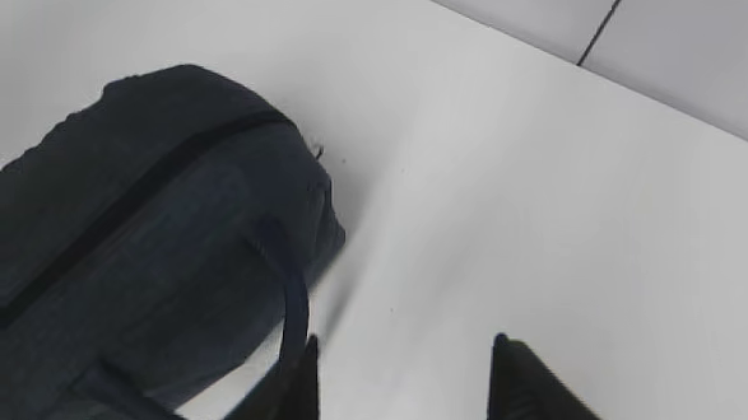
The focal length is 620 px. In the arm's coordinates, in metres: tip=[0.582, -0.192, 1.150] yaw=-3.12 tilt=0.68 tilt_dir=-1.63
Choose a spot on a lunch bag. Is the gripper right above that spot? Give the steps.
Lunch bag: at (139, 224)
Where the gripper would land: (364, 406)
Error right in the image ≈ -0.117 m
Error up in the image ≈ 0.089 m
Image right, in the arm's axes = (cos(yaw), sin(yaw)) = (cos(-3.12), sin(-3.12)) = (-1.000, -0.022)
Image up, in the arm's axes = (-sin(yaw), cos(yaw)) = (0.022, -1.000)
Move = error right × image right + error up × image up = -0.117 × (-1.000, -0.022) + 0.089 × (0.022, -1.000) = (0.119, -0.086) m
Target = tip + move = (0.582, -0.192) + (0.119, -0.086) = (0.701, -0.278) m
Length of the move = √(0.119² + (-0.086)²) = 0.147 m
Lined up (within 0.02 m)? 0.147 ≥ 0.02, so no
